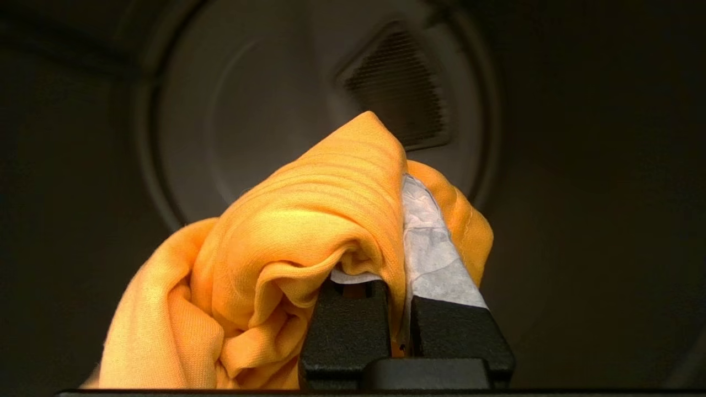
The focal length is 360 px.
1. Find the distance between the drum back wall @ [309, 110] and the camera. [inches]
27.2 inches
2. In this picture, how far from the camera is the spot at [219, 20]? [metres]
0.658 metres
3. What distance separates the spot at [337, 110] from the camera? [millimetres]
681 millimetres
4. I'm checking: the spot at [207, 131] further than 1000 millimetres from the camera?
no
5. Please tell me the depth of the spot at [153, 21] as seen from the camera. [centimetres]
60.4 centimetres
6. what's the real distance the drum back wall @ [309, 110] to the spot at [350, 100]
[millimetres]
83 millimetres
